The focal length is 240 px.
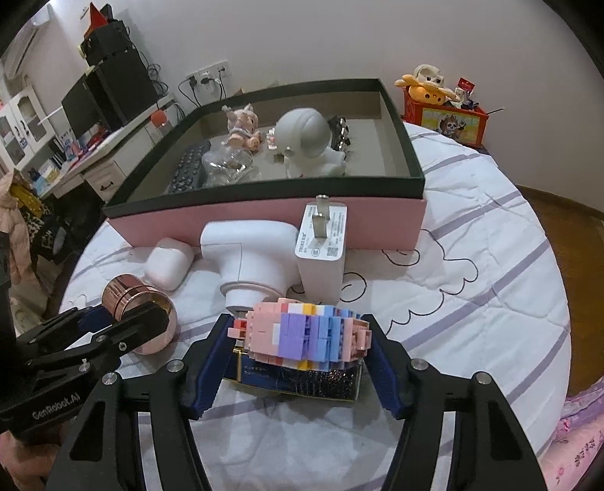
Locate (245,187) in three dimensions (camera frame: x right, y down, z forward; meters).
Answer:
(-0.034, -0.036, 0.139)

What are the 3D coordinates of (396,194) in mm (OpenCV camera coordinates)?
(52, -29, 123)

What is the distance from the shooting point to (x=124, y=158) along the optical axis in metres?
0.76

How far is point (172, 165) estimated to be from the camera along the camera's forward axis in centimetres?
27.9

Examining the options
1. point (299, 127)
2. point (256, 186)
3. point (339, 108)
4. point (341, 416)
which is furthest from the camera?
point (339, 108)

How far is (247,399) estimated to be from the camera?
11.4 centimetres

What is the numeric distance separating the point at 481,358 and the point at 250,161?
0.27 metres

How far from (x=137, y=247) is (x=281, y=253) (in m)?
0.19

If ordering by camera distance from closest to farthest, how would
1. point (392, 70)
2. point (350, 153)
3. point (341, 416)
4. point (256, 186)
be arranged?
point (341, 416), point (256, 186), point (350, 153), point (392, 70)

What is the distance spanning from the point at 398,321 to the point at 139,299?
0.521 ft

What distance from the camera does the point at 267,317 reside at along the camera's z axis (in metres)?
0.08

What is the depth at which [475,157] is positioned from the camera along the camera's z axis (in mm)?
205

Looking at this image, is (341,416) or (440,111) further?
(440,111)

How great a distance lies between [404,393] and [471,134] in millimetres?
1037

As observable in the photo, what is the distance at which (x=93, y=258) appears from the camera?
0.739 ft

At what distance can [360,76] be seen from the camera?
83.8 cm

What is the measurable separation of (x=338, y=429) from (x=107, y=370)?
0.12 metres

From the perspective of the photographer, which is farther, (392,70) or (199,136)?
(392,70)

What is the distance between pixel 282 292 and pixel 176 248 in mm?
106

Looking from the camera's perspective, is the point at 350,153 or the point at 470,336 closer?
the point at 470,336

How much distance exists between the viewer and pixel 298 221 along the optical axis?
0.15 meters

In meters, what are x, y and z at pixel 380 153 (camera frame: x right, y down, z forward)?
(0.082, -0.097, 0.227)

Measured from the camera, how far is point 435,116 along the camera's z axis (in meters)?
0.70
